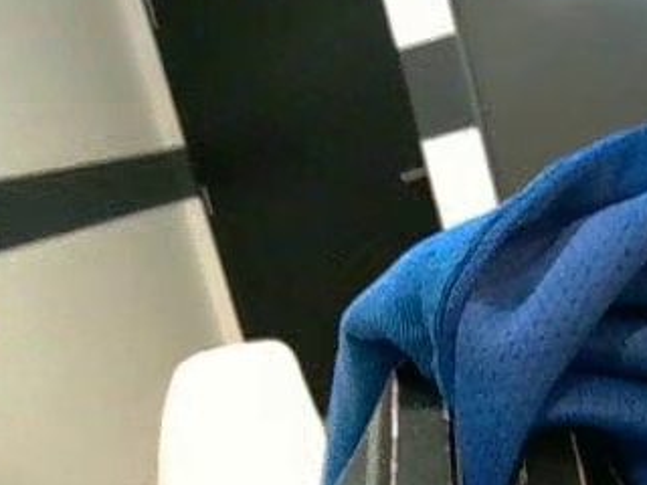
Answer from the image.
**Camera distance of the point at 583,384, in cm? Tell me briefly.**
The camera is 8.1 centimetres from the point at 583,384.

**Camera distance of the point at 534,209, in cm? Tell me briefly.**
The camera is 8.9 centimetres from the point at 534,209.

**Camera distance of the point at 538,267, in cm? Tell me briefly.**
The camera is 8.7 centimetres from the point at 538,267.

